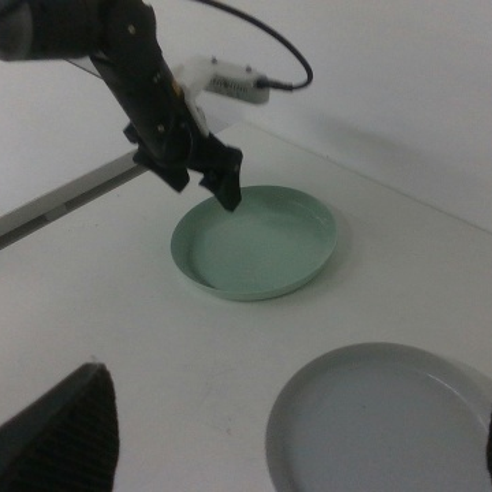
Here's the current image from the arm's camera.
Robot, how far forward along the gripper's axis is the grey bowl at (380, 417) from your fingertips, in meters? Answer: 0.332
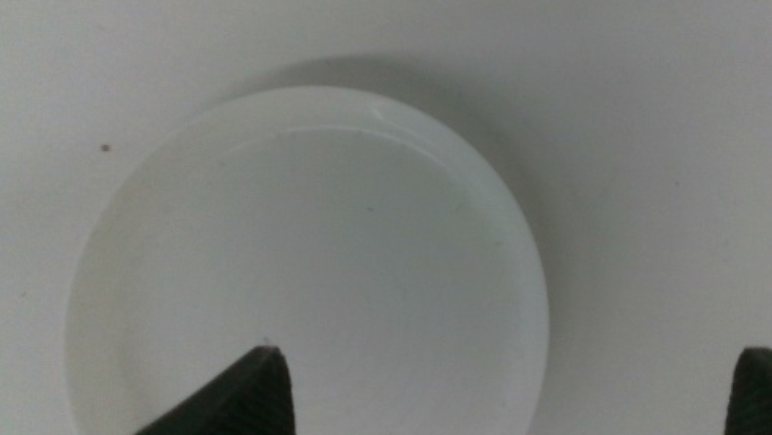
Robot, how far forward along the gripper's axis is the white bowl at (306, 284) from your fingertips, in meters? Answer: 0.161
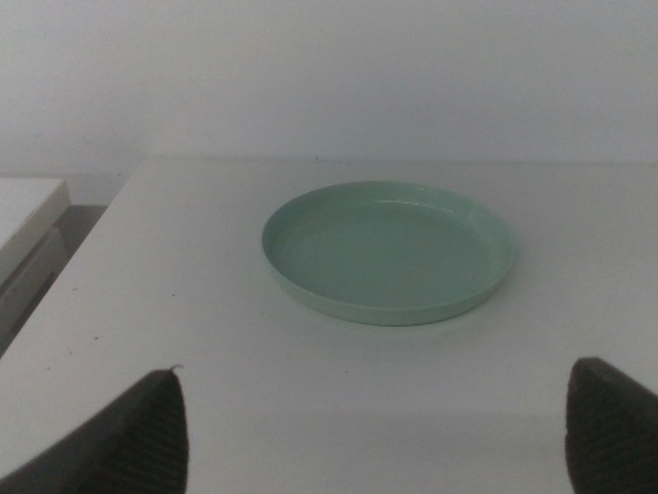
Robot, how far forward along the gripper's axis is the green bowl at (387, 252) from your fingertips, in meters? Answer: 0.345
